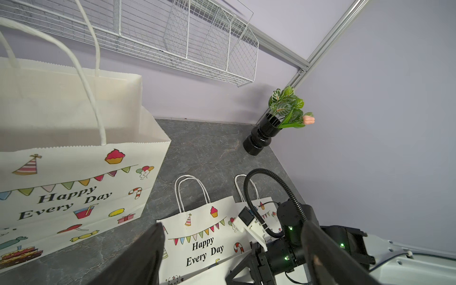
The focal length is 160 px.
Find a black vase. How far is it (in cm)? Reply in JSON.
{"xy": [265, 131], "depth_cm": 69.0}
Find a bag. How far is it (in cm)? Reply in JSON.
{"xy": [203, 241], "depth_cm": 40.5}
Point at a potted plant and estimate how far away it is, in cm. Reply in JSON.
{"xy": [285, 115], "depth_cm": 65.6}
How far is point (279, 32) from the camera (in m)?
0.587
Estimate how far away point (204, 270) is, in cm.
37.1
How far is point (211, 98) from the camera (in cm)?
68.0
